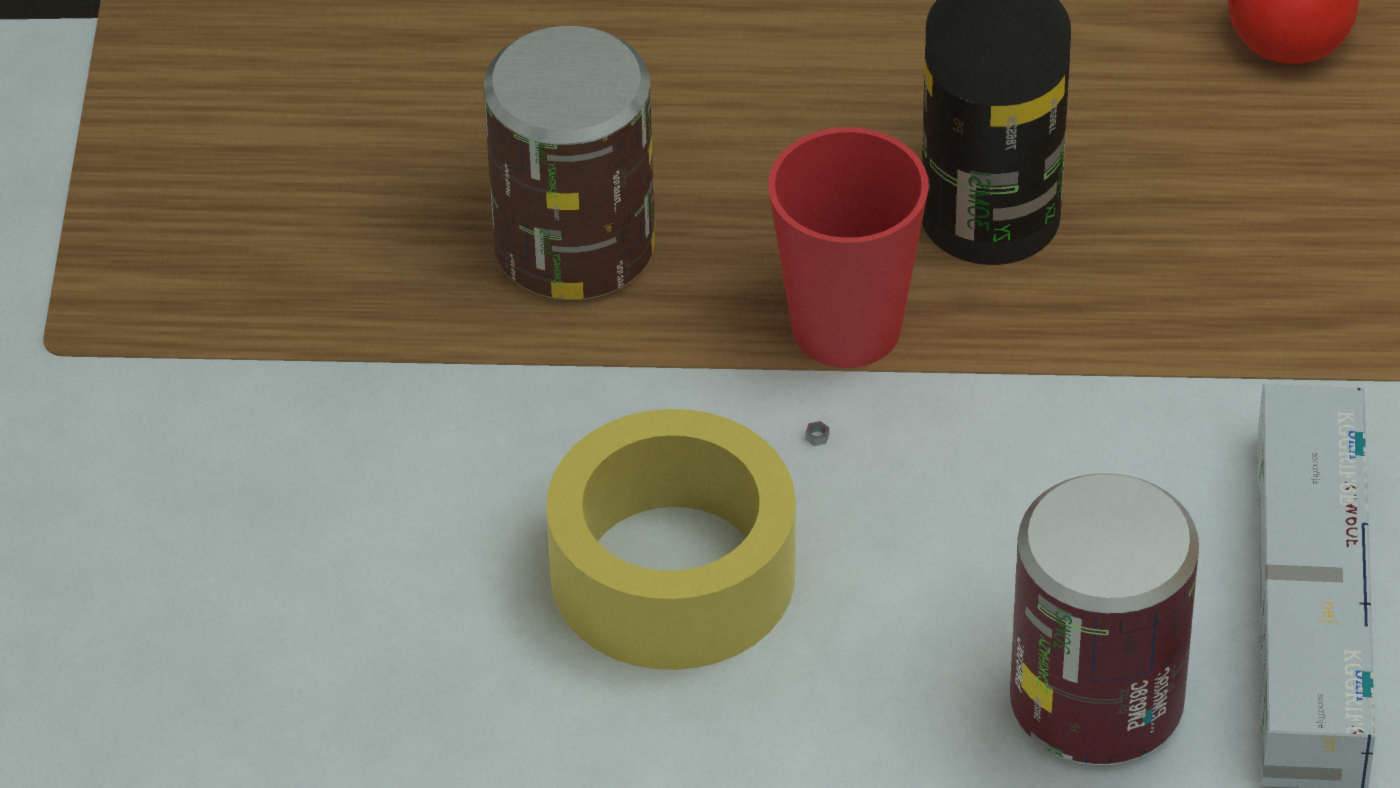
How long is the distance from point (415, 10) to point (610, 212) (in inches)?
8.71

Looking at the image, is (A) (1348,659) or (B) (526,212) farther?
(B) (526,212)

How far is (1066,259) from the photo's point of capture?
228.3 cm

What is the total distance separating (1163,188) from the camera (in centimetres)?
231.2

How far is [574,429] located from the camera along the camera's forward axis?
222.0 cm

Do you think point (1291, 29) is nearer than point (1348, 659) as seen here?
No

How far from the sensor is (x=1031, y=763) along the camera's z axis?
209.3cm

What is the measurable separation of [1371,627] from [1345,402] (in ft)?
0.413

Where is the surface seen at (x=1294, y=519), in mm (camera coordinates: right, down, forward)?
(255, 54, 2130)

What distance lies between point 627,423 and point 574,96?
0.153 m

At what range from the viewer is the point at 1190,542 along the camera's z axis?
2.029 meters

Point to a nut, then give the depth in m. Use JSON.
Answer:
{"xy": [817, 428], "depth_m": 2.216}

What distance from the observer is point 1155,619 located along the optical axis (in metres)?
2.021

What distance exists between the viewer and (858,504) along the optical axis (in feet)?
7.181

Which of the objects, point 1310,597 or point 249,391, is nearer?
point 1310,597

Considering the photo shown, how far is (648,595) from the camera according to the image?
2.094m

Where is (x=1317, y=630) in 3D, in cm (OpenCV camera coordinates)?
(25.9, 9.9, 208.9)

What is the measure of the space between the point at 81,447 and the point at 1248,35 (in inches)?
22.89
